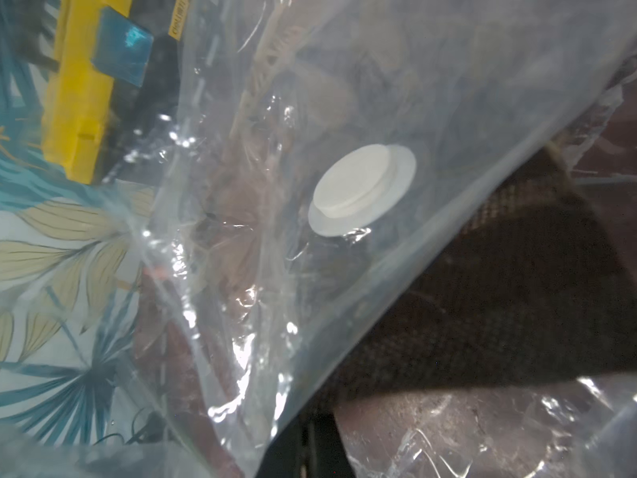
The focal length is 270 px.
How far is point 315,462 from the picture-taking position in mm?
62

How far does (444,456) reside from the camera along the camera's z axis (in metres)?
0.197

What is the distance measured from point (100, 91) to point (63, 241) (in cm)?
32.9

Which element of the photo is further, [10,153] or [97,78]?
[10,153]

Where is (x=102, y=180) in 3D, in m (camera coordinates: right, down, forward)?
(-0.315, -0.080, 0.370)

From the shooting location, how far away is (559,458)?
0.539 feet

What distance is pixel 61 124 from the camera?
1.067 ft

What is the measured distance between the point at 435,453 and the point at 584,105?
9.09 inches

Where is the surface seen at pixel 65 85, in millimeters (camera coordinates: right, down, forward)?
(-317, -179, 313)

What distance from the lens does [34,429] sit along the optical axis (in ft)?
1.608

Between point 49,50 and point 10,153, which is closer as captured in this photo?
point 49,50

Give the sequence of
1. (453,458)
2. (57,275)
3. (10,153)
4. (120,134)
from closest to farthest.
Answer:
(453,458), (120,134), (10,153), (57,275)

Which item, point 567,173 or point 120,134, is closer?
point 567,173

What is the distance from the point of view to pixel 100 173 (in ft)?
1.195

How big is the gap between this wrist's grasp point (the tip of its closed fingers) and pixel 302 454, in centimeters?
3.0

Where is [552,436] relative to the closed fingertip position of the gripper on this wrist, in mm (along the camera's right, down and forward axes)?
(141, 58, 71)

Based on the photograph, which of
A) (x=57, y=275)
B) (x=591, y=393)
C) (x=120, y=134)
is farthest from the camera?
(x=57, y=275)

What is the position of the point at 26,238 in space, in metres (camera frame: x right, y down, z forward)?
(-0.529, -0.002, 0.450)

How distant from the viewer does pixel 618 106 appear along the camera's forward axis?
0.160m

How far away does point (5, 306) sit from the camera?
1.445 feet

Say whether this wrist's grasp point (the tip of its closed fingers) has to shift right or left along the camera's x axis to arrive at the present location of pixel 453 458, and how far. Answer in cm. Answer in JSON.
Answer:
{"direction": "right", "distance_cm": 9.8}

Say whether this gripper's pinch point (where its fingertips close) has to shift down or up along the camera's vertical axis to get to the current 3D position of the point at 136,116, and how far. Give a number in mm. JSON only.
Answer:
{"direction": "up", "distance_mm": 212}

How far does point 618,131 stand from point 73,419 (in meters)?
0.884

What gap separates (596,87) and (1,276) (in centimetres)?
77.5

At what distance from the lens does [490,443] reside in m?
0.183

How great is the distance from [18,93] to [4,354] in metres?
0.429

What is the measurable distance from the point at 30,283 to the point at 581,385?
2.440ft
